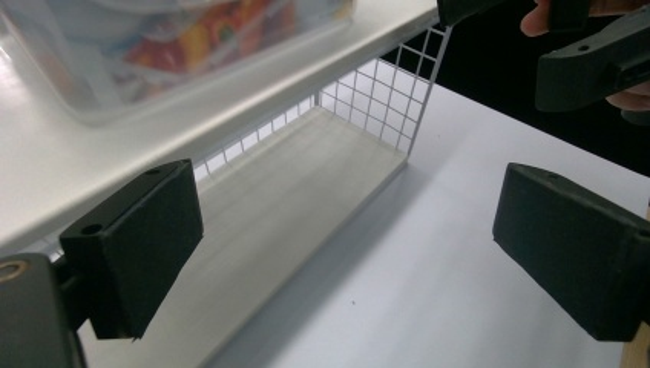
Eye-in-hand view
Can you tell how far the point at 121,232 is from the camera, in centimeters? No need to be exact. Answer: The camera depth at the point at 121,232 is 6 cm.
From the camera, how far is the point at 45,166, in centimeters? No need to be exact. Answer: The z-distance from the camera to the point at 45,166 is 12 cm.
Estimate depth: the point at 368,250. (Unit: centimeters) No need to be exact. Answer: From where the picture was taken, the point at 368,250 is about 34 cm away.
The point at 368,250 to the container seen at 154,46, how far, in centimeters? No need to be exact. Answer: Between the point at 368,250 and the container seen at 154,46, the distance is 27 cm.
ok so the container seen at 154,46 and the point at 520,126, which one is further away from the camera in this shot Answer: Of the pair the container seen at 154,46 and the point at 520,126, the one farther out is the point at 520,126.
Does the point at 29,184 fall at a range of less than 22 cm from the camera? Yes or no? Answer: yes
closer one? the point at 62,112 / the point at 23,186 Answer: Checking the point at 62,112 against the point at 23,186, the one with less depth is the point at 23,186.
